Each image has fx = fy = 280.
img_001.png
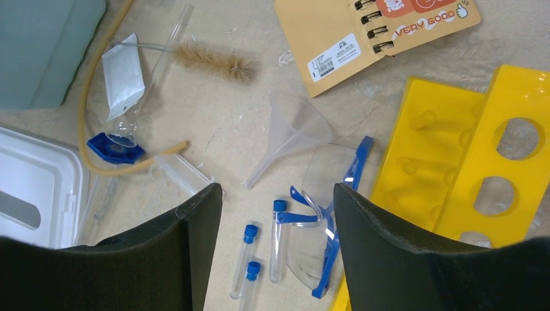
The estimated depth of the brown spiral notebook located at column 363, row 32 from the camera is 22.3 centimetres.
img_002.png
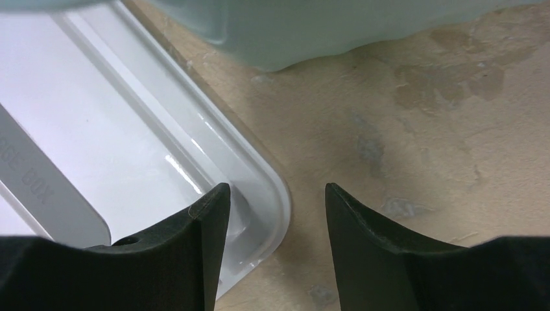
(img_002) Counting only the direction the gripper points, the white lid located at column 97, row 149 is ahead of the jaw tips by 2.4 centimetres.
